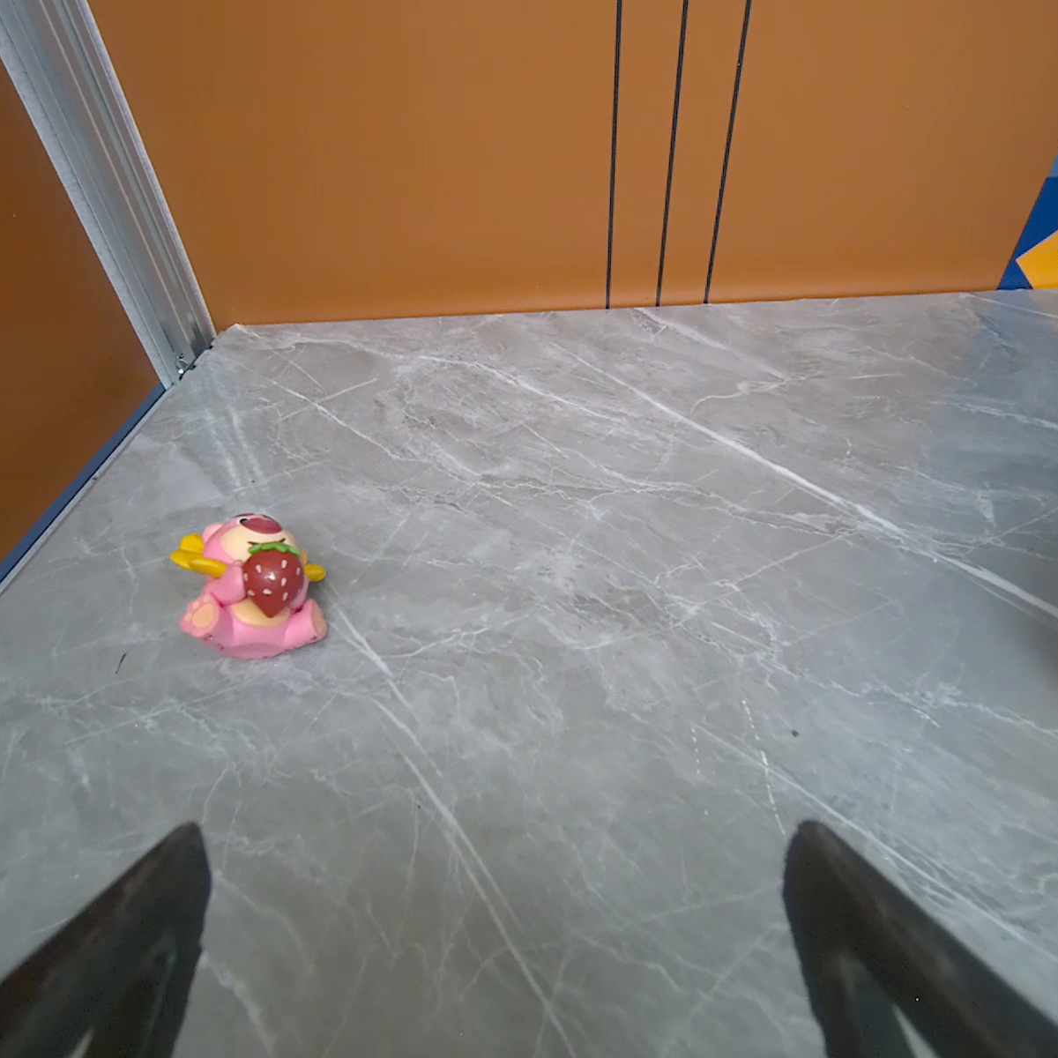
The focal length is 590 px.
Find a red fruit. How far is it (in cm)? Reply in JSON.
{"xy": [277, 582], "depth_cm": 20.9}
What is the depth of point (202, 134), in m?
0.40
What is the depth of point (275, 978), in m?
0.16
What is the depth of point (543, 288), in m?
0.45
